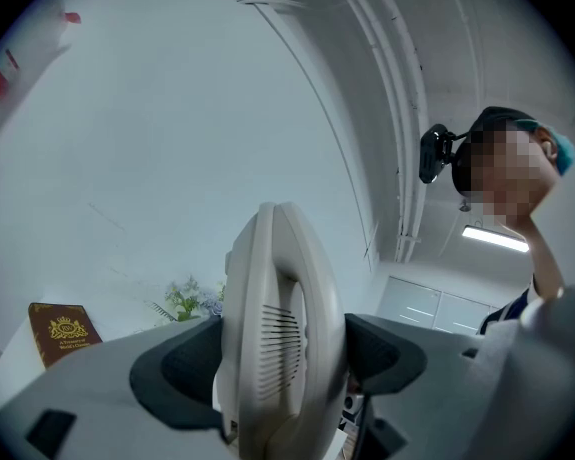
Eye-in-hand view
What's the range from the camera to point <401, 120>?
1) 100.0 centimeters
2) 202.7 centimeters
1
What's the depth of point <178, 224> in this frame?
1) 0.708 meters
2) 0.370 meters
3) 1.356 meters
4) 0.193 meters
2
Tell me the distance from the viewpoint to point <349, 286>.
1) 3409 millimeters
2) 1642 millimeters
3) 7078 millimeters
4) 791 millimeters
2
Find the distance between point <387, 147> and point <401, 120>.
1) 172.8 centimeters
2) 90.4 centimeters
2
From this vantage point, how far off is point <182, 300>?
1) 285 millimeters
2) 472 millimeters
1
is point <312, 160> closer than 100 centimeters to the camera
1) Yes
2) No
1
